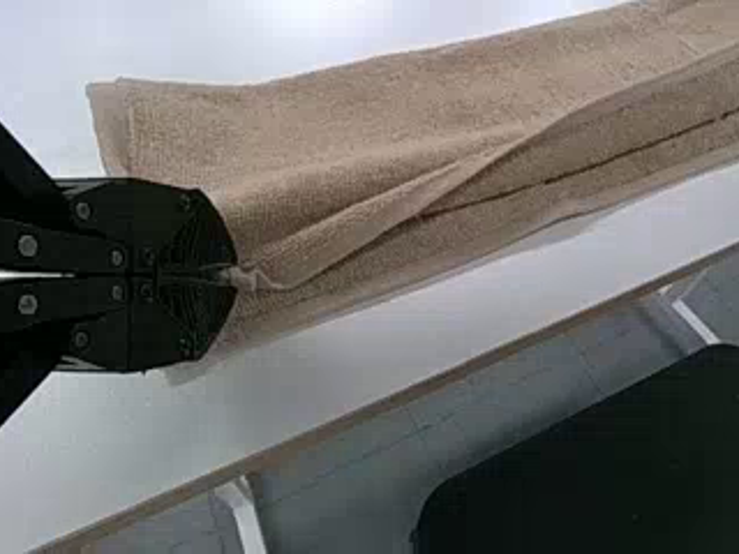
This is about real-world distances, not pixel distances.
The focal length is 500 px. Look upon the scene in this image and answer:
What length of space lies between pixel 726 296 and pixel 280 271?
4.210 ft

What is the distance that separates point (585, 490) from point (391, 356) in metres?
0.517

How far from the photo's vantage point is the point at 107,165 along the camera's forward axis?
0.268 metres

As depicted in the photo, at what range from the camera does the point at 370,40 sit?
0.355m

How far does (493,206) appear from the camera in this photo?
25.3 cm

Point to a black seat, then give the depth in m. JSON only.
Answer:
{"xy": [663, 460], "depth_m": 0.617}

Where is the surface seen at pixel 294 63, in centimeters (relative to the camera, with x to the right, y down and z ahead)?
(-5.0, -14.3, 33.6)

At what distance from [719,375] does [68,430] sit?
2.623 ft

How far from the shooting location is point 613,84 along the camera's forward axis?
0.312 m

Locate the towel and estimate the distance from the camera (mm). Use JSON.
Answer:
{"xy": [375, 128], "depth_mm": 283}

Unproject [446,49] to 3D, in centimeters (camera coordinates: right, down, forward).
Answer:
(5.1, -14.9, 32.2)

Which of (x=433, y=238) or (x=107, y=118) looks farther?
(x=107, y=118)

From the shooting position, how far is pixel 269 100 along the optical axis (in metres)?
0.292

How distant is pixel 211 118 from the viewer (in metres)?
0.281

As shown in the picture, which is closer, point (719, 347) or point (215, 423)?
point (215, 423)

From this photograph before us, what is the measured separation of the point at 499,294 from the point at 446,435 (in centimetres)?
82.6

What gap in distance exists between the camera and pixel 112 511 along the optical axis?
0.583ft

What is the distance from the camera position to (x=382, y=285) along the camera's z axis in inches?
9.05

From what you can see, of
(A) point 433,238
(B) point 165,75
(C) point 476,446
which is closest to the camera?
(A) point 433,238
